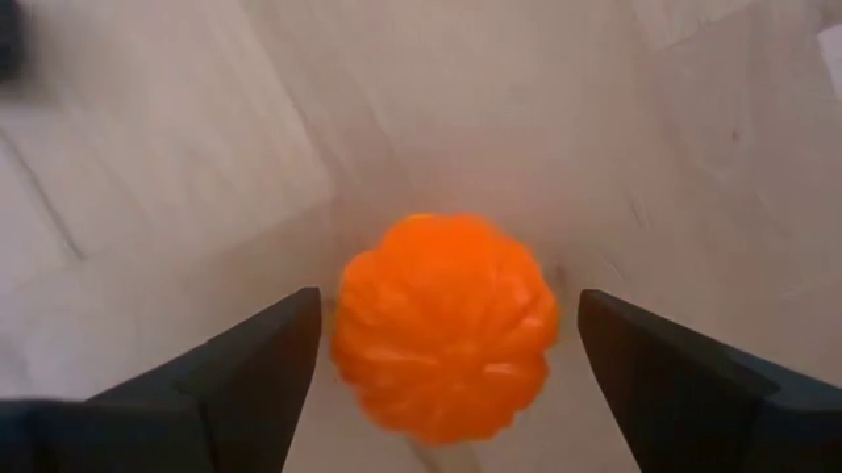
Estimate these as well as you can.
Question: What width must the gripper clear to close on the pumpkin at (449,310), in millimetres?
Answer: Just about 45 millimetres.

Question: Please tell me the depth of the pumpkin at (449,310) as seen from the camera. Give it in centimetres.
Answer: The pumpkin at (449,310) sits about 8.4 centimetres away.

